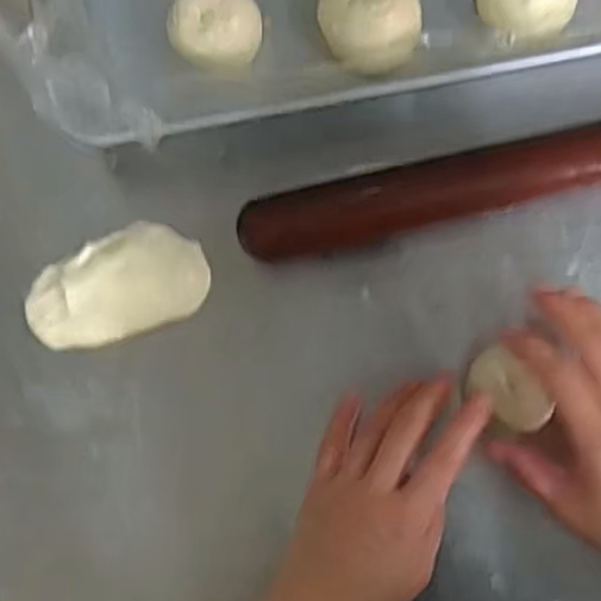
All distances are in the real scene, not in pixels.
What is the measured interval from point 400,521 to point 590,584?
0.151 metres

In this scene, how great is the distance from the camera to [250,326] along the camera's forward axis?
52.9cm

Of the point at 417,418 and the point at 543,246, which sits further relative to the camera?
the point at 543,246

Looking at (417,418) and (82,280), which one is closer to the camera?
(417,418)

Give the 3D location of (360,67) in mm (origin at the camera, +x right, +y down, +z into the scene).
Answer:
(39, -147, 514)

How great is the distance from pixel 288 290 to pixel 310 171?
0.274ft

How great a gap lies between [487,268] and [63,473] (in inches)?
12.03

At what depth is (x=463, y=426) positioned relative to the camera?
0.433 metres

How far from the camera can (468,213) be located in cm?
51.3

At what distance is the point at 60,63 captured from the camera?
493 mm

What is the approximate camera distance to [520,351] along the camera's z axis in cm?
41.8

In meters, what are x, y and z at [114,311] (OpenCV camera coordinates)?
(-0.114, 0.008, 0.511)

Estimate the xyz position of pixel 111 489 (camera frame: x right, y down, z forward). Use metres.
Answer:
(-0.123, 0.125, 0.529)

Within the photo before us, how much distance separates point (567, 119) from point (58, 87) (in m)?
0.323

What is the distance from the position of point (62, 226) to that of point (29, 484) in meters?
0.167

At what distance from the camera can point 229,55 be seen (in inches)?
20.10

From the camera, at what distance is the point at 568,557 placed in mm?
481

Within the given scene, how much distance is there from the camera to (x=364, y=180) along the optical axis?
52.2cm

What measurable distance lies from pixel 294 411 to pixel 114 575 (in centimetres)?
15.8

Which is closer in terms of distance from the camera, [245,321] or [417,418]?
[417,418]

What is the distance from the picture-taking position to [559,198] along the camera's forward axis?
509 millimetres
